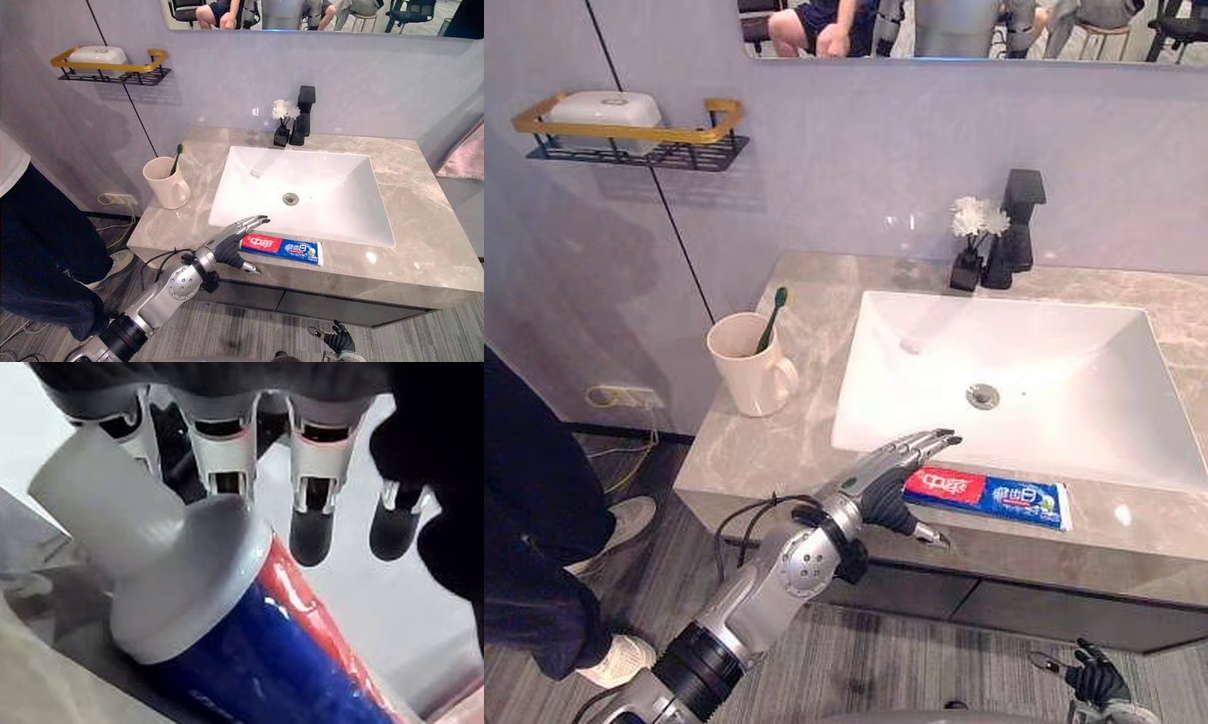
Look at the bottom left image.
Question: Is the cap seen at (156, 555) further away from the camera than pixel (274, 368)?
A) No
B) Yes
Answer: B)

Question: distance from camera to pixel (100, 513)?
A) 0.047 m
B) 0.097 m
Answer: B)

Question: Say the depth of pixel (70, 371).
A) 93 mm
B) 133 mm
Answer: A)

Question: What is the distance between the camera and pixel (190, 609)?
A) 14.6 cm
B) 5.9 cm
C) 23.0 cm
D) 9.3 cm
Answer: D)

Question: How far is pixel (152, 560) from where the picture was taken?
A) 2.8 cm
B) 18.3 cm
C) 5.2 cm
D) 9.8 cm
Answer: D)

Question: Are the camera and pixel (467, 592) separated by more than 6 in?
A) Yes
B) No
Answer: B)

